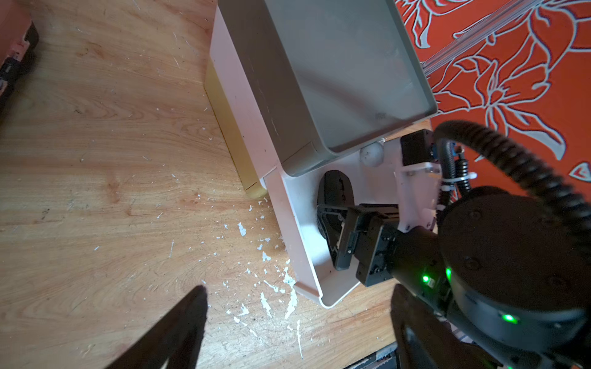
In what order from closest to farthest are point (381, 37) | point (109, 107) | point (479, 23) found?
point (381, 37), point (109, 107), point (479, 23)

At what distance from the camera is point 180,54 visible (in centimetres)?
33.2

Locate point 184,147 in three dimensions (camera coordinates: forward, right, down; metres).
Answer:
(0.307, -0.169, -0.043)

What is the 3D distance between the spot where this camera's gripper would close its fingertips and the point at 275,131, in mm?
141

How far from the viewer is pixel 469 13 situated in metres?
0.59

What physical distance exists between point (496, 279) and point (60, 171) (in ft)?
1.32

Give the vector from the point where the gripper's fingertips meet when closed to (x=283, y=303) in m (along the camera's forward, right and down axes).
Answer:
(0.234, -0.025, 0.136)

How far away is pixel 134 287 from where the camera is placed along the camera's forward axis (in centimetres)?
24.7

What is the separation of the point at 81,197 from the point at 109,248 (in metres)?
0.06

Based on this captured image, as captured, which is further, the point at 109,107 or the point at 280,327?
the point at 280,327

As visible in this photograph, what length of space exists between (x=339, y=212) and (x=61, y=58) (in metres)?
0.40

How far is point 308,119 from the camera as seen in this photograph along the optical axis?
15.5 centimetres

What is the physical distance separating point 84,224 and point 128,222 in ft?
0.13

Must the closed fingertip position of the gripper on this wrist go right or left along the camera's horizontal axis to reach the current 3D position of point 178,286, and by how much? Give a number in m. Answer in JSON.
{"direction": "left", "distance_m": 0.156}

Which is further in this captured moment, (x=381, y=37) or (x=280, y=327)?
(x=280, y=327)

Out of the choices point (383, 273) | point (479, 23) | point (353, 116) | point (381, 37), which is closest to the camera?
point (353, 116)

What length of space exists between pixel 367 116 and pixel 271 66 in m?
0.10

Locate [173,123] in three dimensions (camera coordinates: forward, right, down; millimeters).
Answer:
(306, -185, -77)

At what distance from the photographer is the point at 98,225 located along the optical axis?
244 millimetres

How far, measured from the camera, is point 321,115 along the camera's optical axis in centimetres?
16.7

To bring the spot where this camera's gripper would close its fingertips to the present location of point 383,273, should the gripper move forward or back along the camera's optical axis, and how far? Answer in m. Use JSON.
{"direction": "forward", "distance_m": 0.115}

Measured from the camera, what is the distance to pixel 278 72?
0.553 feet

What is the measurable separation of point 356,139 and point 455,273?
0.370 feet

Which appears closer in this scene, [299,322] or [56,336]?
[56,336]

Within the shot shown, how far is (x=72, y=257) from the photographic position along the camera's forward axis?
8.98 inches

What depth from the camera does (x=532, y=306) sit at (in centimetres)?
9.4

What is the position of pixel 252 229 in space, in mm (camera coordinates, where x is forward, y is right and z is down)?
(331, -73, 76)
